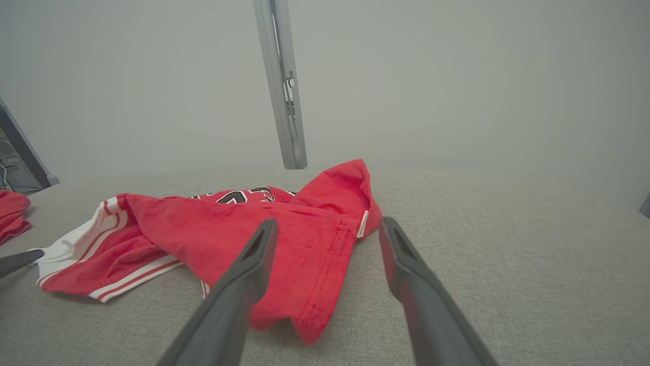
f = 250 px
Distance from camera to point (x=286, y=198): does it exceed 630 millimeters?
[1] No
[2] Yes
[1]
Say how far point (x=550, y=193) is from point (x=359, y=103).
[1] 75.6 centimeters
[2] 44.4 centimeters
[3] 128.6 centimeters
[2]
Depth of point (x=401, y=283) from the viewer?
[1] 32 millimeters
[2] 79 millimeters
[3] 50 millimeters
[2]
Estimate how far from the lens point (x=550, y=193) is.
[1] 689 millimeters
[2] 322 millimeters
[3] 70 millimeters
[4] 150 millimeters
[2]
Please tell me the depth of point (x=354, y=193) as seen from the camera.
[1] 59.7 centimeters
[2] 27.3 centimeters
[2]
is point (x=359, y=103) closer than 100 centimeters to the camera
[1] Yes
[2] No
[1]
